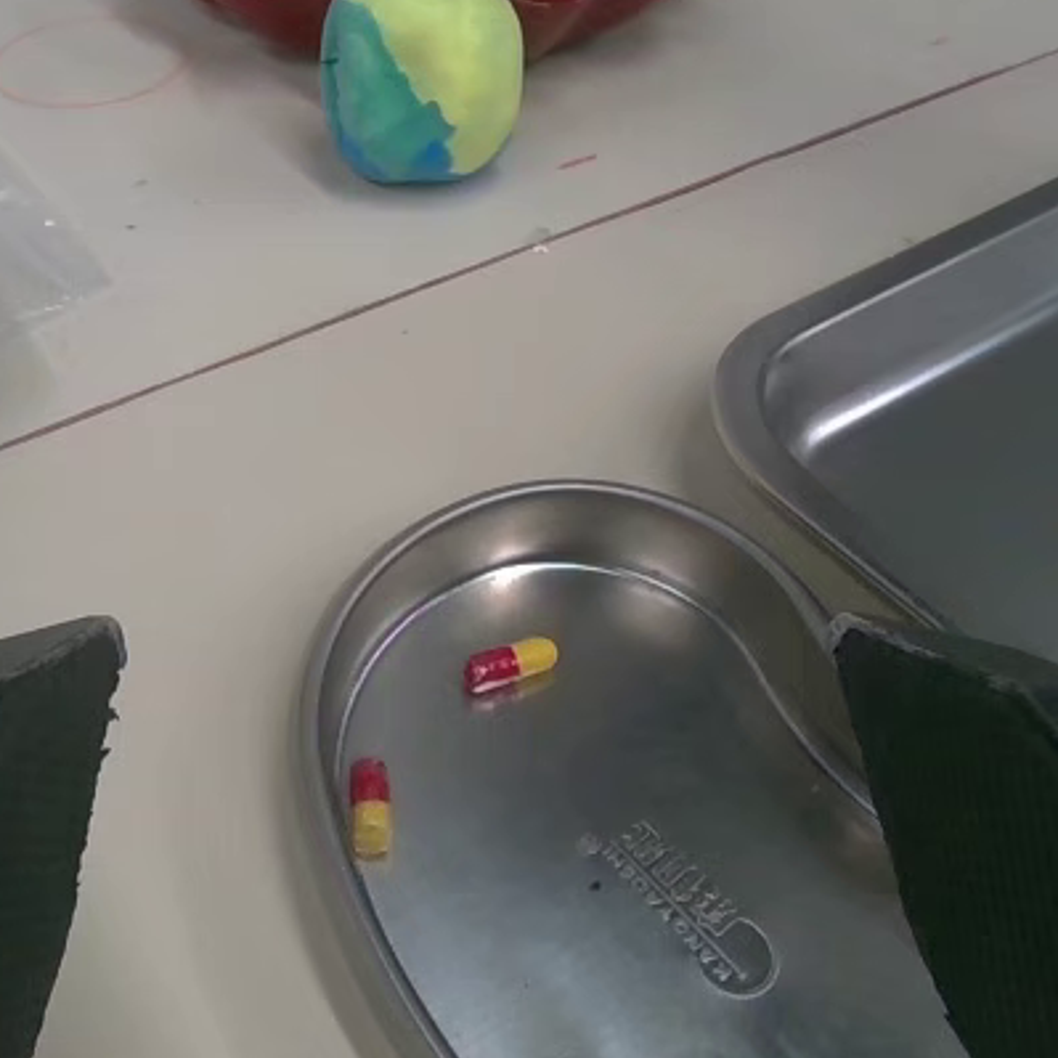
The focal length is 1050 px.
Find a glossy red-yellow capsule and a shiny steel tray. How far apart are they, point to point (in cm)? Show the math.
Glossy red-yellow capsule: pixel (369, 780), depth ≈ 20.1 cm
Shiny steel tray: pixel (635, 879), depth ≈ 19.5 cm
Offset in the image plane ≈ 5.3 cm
Depth offset = 20.1 − 19.5 = 0.6 cm
Distance = √(offset in the image plane² + depth offset²) = √(5.3² + 0.6²) = 5.3 cm
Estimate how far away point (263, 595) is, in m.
0.236
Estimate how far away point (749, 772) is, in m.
0.208
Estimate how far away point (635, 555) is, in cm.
23.5
